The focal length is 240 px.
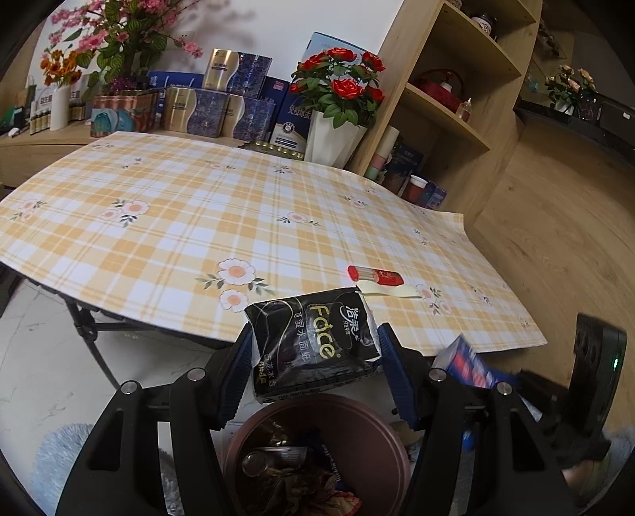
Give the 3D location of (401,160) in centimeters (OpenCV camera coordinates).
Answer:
(37.3, -44.7, 94.9)

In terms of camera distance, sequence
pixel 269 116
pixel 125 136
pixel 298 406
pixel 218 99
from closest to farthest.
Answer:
1. pixel 298 406
2. pixel 125 136
3. pixel 218 99
4. pixel 269 116

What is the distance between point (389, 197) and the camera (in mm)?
693

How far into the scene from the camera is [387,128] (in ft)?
2.151

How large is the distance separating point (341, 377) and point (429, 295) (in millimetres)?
289

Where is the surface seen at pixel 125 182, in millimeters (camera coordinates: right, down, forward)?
(-299, -128, 282)

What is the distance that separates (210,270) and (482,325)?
1.367 feet

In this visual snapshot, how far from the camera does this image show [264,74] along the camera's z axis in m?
0.628

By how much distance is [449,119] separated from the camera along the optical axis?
0.627 metres

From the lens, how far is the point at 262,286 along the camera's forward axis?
0.235 metres

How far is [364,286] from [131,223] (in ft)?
0.967

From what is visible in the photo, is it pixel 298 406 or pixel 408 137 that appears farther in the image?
pixel 408 137

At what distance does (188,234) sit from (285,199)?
20.4 centimetres

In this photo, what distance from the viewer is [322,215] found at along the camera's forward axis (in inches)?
16.46

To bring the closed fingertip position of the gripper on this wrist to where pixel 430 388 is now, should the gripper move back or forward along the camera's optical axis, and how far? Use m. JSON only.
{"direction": "back", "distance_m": 0.065}

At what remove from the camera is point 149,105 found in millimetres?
541

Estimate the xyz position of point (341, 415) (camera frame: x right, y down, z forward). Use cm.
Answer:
(4.0, 24.1, 33.3)

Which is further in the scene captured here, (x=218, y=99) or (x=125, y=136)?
(x=218, y=99)

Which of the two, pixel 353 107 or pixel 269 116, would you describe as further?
pixel 269 116

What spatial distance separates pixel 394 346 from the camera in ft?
0.302

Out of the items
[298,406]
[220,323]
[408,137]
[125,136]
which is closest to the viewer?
[220,323]

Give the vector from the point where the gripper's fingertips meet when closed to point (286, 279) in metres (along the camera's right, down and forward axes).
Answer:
(-0.031, -0.018, 0.126)

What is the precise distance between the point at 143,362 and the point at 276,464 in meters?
0.490

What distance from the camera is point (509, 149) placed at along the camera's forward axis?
2.086 ft

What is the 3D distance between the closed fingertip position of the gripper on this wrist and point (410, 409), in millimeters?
75

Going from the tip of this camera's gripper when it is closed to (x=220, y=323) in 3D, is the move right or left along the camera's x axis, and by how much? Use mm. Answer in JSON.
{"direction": "left", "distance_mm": 78}

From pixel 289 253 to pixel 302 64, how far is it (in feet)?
1.922
